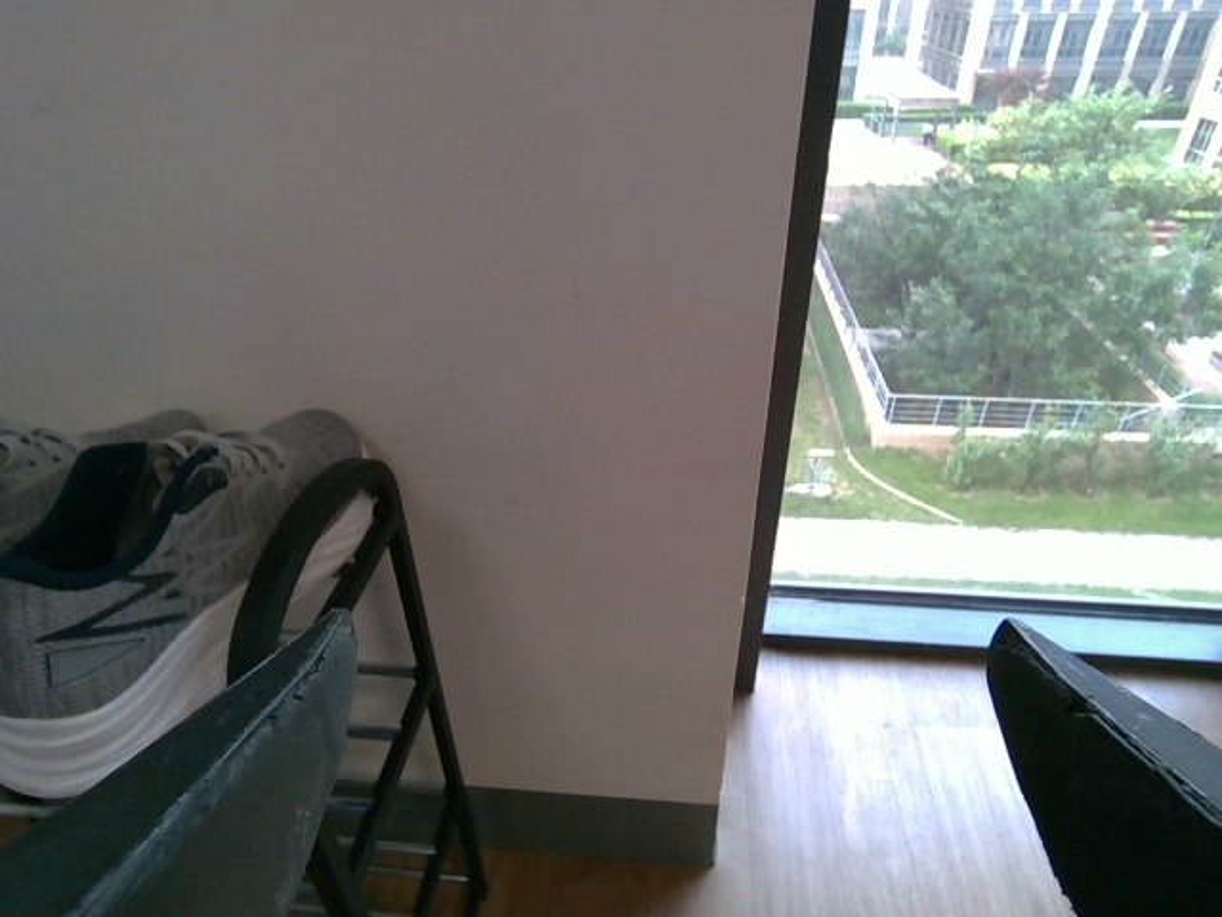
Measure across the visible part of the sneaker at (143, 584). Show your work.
Actual size ≈ 9.1 cm
Opposite edges: (40, 523), (227, 634)
Size in pixels = √((227 - 40)² + (634 - 523)²) = 217 px
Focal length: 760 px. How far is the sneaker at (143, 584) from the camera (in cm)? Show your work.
Depth = focal length × actual size / size in pixels = 760 × 9.1 / 217 = 31.9 cm
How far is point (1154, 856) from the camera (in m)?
0.072
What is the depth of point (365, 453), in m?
0.528
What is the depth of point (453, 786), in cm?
69.2
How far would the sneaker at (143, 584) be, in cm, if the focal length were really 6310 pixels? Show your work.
Depth = focal length × actual size / size in pixels = 6310 × 9.1 / 217 = 264.6 cm
